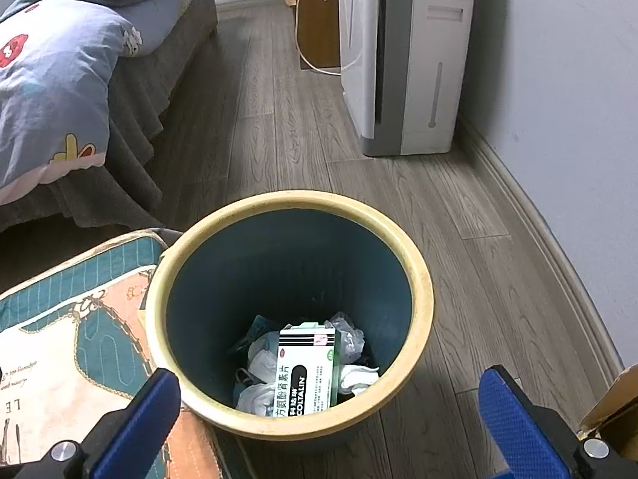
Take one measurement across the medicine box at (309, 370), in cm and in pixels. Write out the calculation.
Physical size ≈ 7.6 cm
Edge pixels: (276, 367), (340, 374)
Apparent size = √((340 − 276)² + (374 − 367)²) = 64 px
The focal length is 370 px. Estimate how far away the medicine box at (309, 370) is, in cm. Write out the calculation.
Distance from the camera = focal length × physical size / apparent size = 370 × 7.6 / 64 = 43.9 cm
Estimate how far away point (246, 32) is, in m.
1.745
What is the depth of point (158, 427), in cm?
9.1
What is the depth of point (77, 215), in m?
0.561
